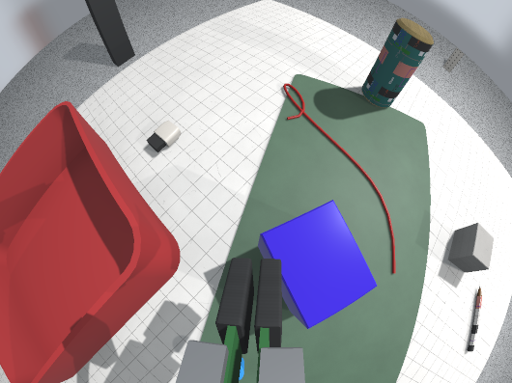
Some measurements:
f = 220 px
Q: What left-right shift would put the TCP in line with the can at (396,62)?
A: 0.156 meters to the right
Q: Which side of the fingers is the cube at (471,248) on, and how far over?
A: 0.245 meters to the right
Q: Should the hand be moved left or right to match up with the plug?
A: left
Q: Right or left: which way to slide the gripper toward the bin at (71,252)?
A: left
